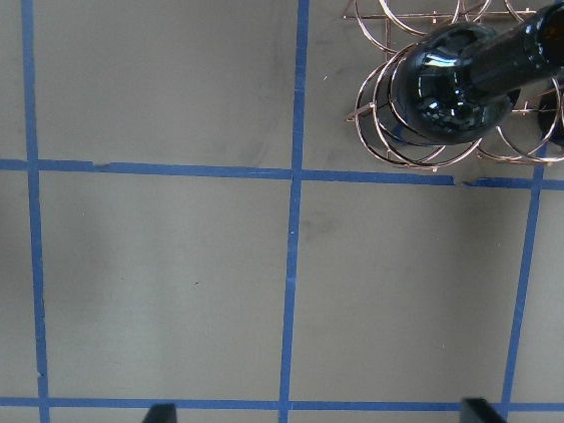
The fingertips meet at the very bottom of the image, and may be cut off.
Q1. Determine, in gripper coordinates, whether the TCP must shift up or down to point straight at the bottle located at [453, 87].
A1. up

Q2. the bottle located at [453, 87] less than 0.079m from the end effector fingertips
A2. no

